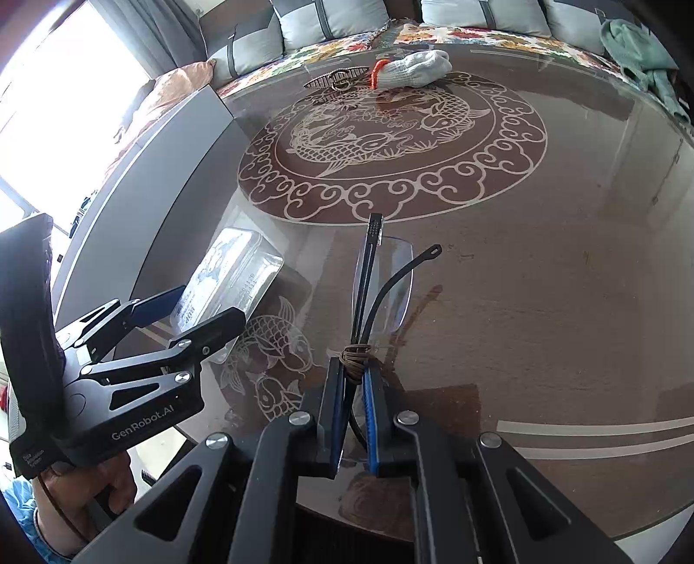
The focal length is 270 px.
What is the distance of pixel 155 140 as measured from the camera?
0.27 metres

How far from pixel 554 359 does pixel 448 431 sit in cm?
7.2

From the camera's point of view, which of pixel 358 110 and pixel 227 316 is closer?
pixel 227 316

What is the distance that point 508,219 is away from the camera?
6.08 inches

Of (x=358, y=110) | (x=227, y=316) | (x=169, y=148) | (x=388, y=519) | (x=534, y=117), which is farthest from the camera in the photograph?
(x=169, y=148)

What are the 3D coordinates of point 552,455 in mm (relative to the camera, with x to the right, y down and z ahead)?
(107, 84, 93)

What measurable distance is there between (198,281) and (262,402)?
0.312 ft

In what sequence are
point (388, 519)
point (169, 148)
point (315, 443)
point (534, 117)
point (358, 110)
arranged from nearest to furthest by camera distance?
point (315, 443)
point (388, 519)
point (534, 117)
point (358, 110)
point (169, 148)

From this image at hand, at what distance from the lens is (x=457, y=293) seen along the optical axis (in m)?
0.15

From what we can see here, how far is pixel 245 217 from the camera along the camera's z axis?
240 millimetres

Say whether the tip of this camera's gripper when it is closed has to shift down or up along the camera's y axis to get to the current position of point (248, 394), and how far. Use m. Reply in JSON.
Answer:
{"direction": "down", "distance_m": 0.029}

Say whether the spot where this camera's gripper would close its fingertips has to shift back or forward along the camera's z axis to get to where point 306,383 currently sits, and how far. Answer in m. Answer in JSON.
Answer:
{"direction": "forward", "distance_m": 0.025}

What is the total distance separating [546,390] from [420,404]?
2.82 inches

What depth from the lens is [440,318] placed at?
5.73 inches

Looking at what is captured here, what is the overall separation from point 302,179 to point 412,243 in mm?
132

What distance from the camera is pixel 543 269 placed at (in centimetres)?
13.4

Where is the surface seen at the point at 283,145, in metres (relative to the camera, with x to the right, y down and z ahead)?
(-0.082, -0.184, 0.278)

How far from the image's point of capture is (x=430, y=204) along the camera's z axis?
178 millimetres

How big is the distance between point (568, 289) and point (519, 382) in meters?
0.07

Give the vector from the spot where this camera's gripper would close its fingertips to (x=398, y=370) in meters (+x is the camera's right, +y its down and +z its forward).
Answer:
(0.025, 0.003, 0.012)

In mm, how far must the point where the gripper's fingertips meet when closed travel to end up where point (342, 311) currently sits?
47

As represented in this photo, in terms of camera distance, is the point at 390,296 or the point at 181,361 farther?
the point at 390,296

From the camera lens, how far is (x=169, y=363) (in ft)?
0.35

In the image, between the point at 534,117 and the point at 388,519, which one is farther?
the point at 534,117

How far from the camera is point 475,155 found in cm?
18.4

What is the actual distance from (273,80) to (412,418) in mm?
724

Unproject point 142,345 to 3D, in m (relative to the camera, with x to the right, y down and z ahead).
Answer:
(-0.232, 0.053, 0.226)
